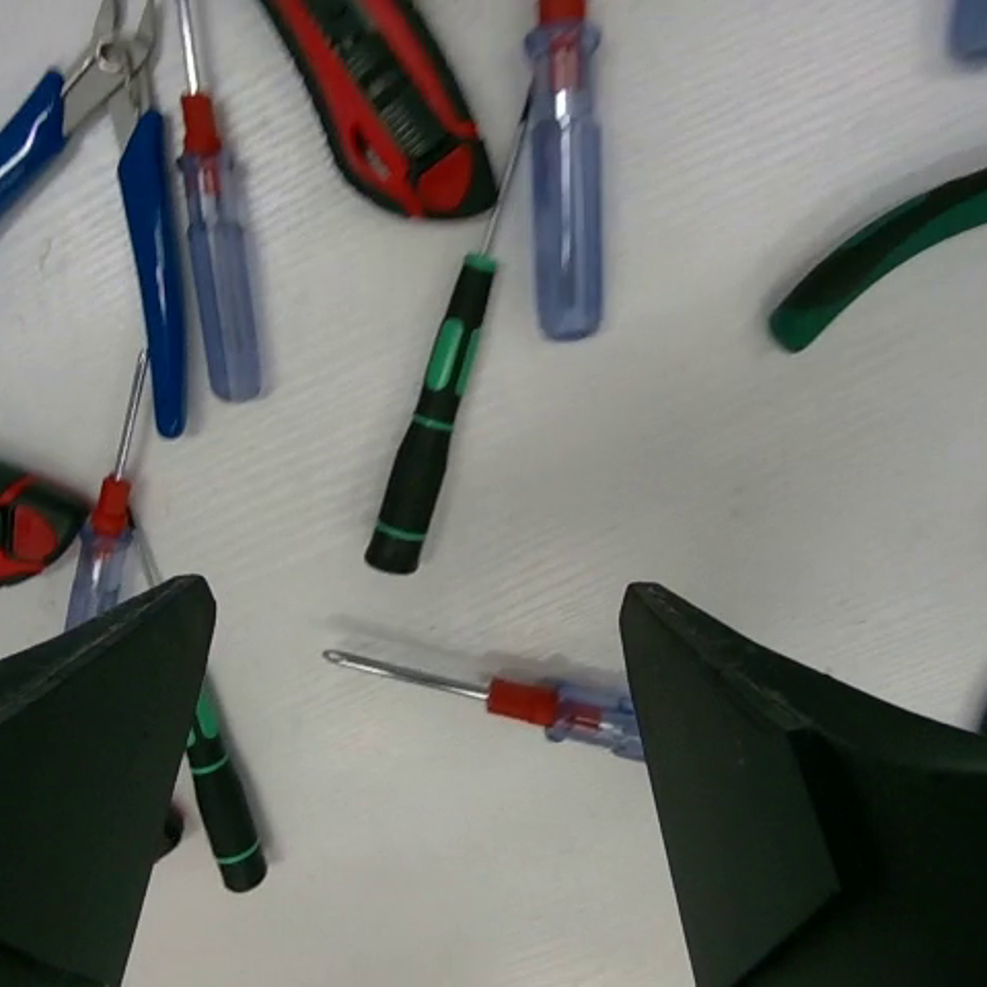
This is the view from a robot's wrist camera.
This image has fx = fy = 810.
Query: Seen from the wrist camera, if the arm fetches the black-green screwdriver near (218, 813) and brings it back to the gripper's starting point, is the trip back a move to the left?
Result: no
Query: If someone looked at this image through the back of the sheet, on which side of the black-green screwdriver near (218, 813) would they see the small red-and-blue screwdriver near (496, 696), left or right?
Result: left
